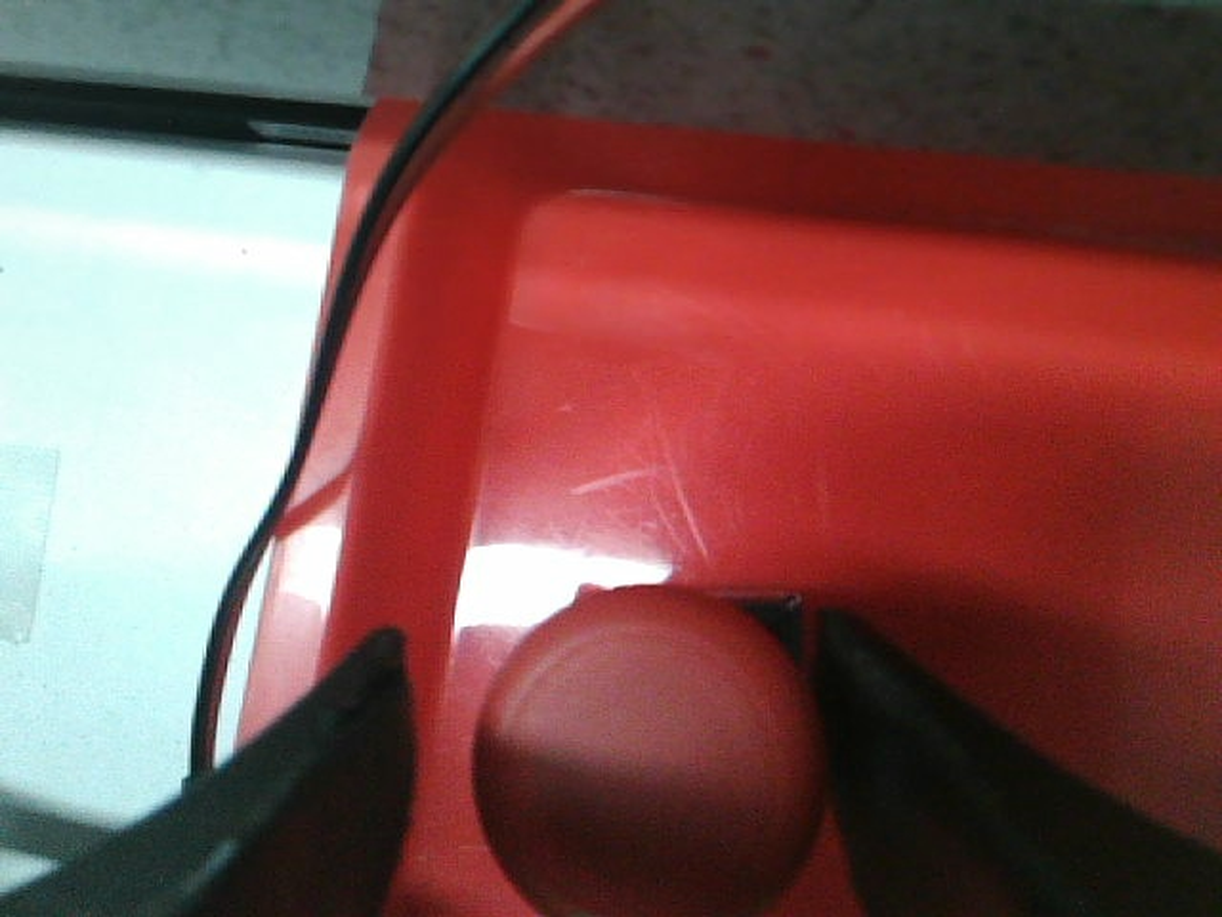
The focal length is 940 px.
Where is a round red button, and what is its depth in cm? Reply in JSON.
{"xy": [650, 765], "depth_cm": 9.9}
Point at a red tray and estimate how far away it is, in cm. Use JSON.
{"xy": [860, 381], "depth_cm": 17.5}
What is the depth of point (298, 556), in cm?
15.6
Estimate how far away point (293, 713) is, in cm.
9.4
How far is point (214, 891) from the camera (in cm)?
6.5
